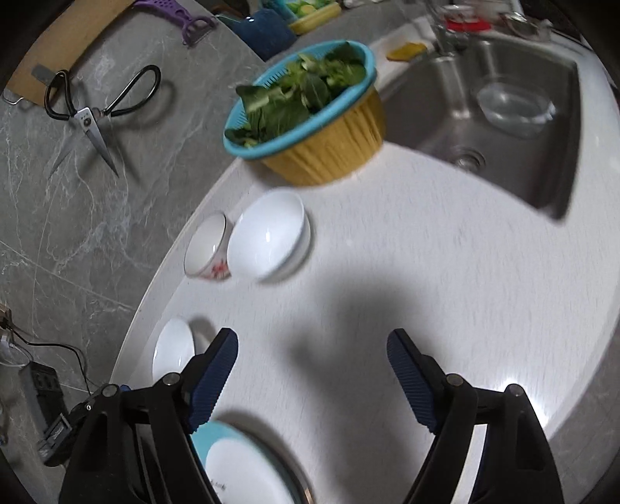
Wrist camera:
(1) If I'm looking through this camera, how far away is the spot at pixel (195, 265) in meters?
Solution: 0.344
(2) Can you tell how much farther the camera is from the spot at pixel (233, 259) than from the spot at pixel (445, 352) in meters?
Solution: 0.105
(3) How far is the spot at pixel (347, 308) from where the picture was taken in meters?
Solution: 0.220
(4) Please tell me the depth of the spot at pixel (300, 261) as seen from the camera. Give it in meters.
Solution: 0.259
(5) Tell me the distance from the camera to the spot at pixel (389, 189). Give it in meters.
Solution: 0.245
